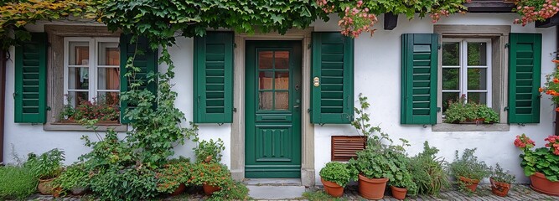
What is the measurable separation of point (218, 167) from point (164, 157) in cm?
75

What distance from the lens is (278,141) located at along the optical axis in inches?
186

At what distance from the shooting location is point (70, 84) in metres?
4.68

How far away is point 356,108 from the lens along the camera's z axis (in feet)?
14.5

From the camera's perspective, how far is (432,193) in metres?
4.11

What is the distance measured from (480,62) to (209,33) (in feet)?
14.3

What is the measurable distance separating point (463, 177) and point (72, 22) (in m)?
6.20

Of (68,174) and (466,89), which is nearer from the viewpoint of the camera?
(68,174)

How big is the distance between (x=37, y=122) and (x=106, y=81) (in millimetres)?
1104

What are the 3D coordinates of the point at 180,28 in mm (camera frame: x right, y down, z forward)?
(-1346, -975, 3971)

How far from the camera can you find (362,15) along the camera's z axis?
371 cm

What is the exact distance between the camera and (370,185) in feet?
12.9

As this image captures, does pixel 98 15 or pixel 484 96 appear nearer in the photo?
pixel 98 15

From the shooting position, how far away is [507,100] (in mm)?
4500

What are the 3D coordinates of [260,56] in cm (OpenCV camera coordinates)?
(-31, -71, 473)

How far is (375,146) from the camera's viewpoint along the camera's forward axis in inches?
168

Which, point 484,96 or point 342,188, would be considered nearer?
point 342,188

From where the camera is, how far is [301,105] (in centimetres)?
466

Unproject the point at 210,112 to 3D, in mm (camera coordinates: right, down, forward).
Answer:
(-1018, 180, 4320)

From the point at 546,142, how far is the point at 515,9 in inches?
82.9

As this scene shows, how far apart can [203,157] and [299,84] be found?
1.85 meters
